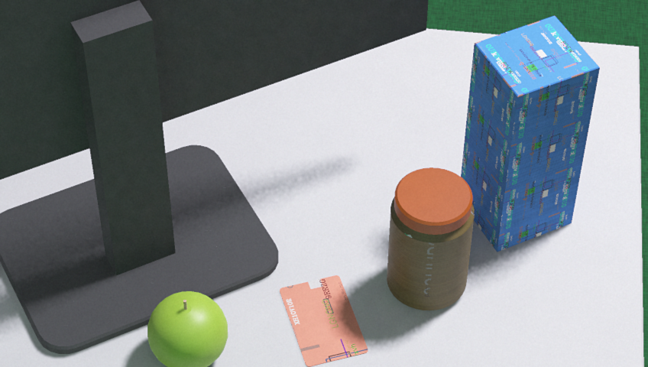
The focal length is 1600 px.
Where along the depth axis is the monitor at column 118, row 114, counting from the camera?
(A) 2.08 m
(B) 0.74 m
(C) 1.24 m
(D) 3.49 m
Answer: C
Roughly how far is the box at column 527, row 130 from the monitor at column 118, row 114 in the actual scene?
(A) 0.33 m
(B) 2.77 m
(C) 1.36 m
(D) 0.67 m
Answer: A
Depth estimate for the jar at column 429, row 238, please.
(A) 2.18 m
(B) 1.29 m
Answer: B
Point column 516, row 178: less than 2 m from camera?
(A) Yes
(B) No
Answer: A
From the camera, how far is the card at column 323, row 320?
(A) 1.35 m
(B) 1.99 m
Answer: A
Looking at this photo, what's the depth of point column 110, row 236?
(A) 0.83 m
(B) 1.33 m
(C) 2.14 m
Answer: B
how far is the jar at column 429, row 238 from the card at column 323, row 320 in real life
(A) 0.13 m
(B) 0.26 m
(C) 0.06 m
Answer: A
